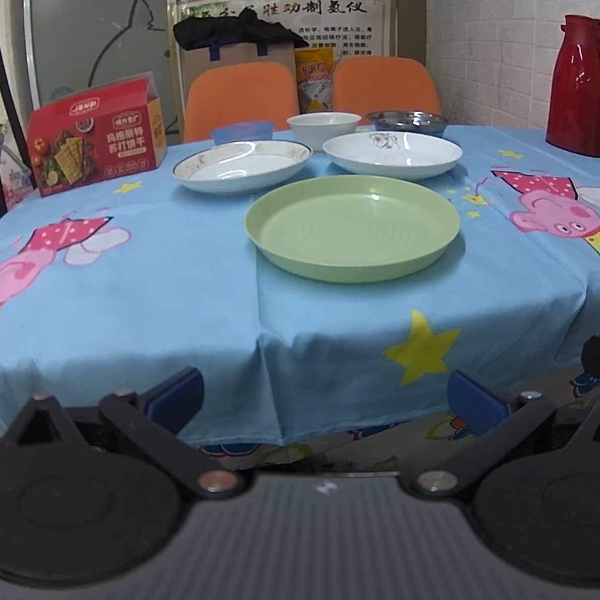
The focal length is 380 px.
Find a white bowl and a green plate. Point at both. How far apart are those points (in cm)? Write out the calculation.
White bowl: at (324, 129), depth ~ 51.6 cm
Green plate: at (352, 226), depth ~ 33.2 cm
Difference across the image ~ 17.4 cm
Depth difference = 51.6 - 33.2 = 18.4 cm
Straight-line distance = sqrt(difference across the image**2 + depth difference**2) = sqrt(17.4**2 + 18.4**2) = 25.3 cm
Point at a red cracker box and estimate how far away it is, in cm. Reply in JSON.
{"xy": [97, 142], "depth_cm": 48.7}
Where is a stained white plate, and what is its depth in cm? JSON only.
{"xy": [242, 165], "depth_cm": 48.8}
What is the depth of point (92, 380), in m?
0.199
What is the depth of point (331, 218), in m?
0.347
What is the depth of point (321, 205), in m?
0.371
